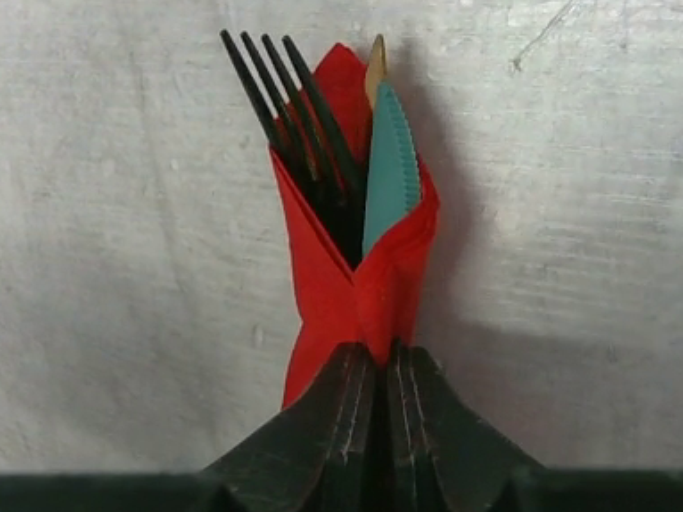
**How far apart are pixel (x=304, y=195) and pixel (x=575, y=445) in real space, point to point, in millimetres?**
78

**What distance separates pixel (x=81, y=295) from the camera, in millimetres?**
227

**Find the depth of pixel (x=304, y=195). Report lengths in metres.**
0.149

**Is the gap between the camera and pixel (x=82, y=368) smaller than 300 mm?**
Yes.

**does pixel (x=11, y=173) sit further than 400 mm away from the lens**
No.

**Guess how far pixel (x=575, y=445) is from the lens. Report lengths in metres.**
0.145

